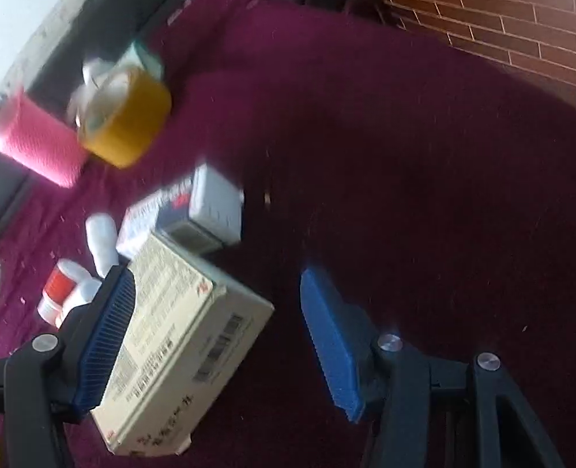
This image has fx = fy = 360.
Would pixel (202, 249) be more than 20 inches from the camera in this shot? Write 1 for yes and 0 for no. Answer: 0
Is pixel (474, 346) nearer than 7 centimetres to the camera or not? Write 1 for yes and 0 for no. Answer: 0
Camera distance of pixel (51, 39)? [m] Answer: 1.091
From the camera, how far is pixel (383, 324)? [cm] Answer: 13.3
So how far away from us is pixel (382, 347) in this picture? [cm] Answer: 8.3
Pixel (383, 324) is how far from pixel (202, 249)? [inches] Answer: 4.4
